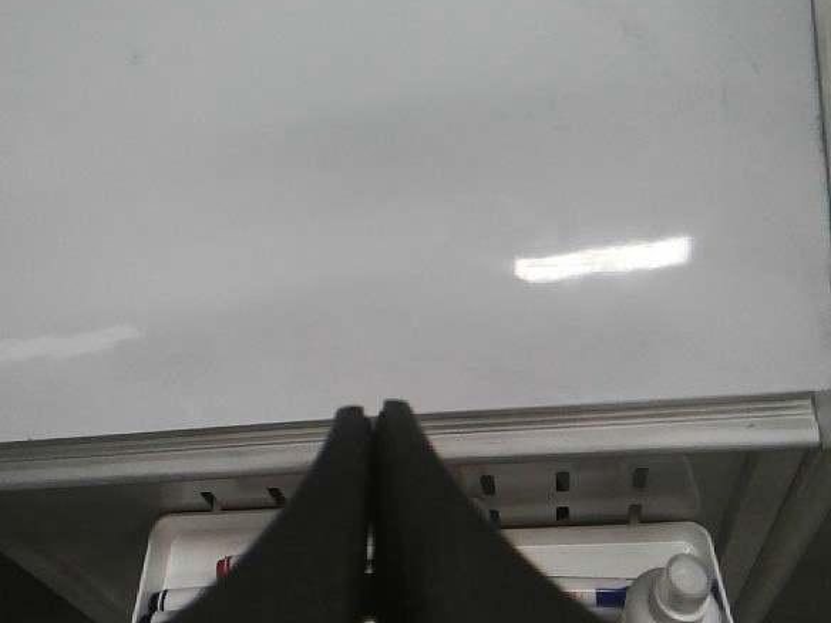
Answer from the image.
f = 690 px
how far is the small bottle at (x=683, y=589) in front of gripper along the direction its pointing
a. 99.3 cm
b. 23.5 cm
c. 48.3 cm
d. 11.4 cm
Answer:
d
Which is nearer the fingertip pads, the tray at (x=177, y=554) or the rail at (x=632, y=423)?
a. the tray
b. the rail
Answer:
b
What's the sideways correction so the jaws line up with the small bottle at (x=683, y=589)?
a. right by 12.0 cm
b. left by 12.0 cm
Answer:
a
In camera terms, does the TCP go up or down to point at the small bottle at (x=683, y=589)?
a. down
b. up
Answer:
a
